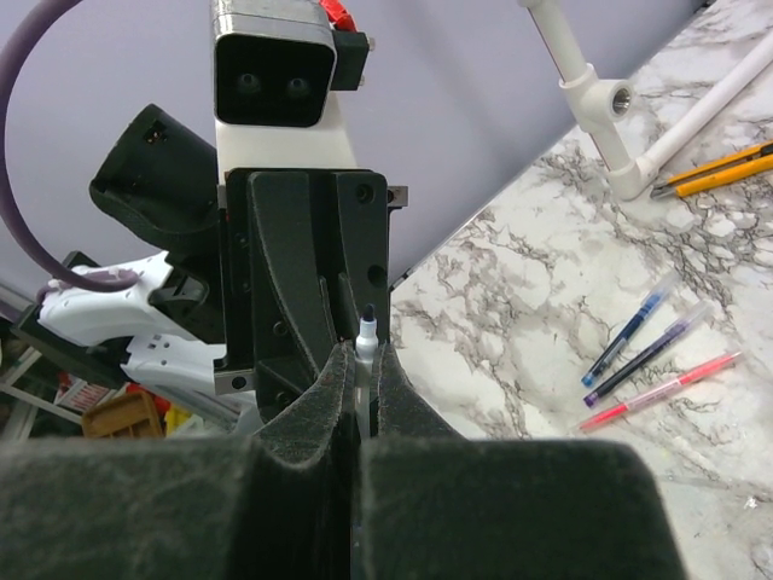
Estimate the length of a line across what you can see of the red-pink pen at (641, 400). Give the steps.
Actual size ~ 14.5 cm
Endpoints: (582, 429), (741, 353)
Apparent size = sqrt((741 - 582)**2 + (429 - 353)**2) = 176 px
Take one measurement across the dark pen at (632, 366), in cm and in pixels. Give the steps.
Actual size ~ 14.2 cm
Endpoints: (587, 404), (708, 305)
Apparent size = sqrt((708 - 587)**2 + (404 - 305)**2) = 156 px
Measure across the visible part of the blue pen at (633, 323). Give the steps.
Actual size ~ 14.3 cm
Endpoints: (584, 382), (676, 273)
Apparent size = sqrt((676 - 584)**2 + (382 - 273)**2) = 143 px
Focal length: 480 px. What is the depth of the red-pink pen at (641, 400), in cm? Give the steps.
Depth = focal length * actual size / apparent size = 480 * 14.5 / 176 = 39.5 cm
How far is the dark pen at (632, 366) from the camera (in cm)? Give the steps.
Depth = focal length * actual size / apparent size = 480 * 14.2 / 156 = 43.7 cm
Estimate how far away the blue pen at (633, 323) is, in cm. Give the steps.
Depth = focal length * actual size / apparent size = 480 * 14.3 / 143 = 48.0 cm
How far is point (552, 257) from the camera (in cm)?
57.8
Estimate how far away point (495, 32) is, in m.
0.643
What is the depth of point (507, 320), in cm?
56.4
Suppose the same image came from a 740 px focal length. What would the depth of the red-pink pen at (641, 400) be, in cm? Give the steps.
Depth = focal length * actual size / apparent size = 740 * 14.5 / 176 = 61.0 cm
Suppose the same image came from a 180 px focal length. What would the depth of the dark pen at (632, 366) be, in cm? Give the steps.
Depth = focal length * actual size / apparent size = 180 * 14.2 / 156 = 16.4 cm
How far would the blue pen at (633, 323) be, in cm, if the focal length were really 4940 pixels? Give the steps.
Depth = focal length * actual size / apparent size = 4940 * 14.3 / 143 = 494.0 cm
